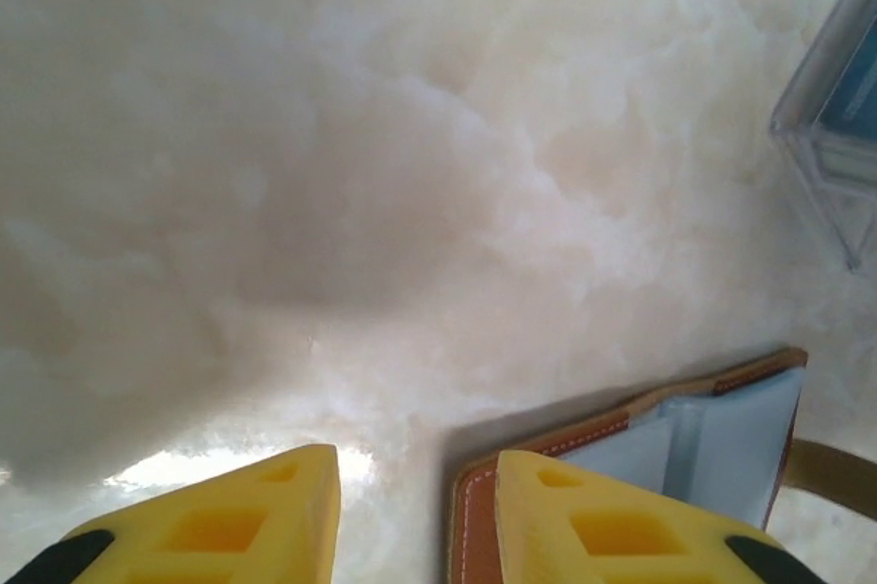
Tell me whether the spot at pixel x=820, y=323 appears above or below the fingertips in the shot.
above
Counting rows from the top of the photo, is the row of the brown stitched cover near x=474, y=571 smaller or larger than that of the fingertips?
larger
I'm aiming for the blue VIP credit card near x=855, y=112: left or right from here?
right
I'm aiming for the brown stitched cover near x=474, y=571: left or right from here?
right
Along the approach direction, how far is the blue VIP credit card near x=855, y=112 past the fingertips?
roughly 9.5 centimeters
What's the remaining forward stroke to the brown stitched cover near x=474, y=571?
roughly 2.2 centimeters
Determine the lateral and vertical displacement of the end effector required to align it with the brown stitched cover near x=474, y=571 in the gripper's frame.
right by 1.3 centimeters and down by 5.5 centimeters
